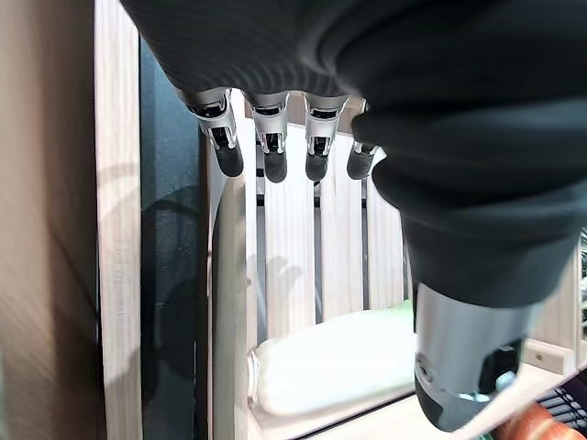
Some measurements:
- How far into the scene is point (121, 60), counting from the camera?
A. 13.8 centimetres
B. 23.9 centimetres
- A. 13.8 centimetres
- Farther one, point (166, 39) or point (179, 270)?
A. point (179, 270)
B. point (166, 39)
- A. point (179, 270)
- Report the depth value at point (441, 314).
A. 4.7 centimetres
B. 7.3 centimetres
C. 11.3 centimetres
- B. 7.3 centimetres
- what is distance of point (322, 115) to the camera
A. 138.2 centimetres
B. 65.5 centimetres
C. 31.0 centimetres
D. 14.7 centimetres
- D. 14.7 centimetres
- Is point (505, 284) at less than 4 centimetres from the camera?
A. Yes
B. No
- B. No
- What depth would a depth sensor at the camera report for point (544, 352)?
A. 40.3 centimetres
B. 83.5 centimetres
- A. 40.3 centimetres
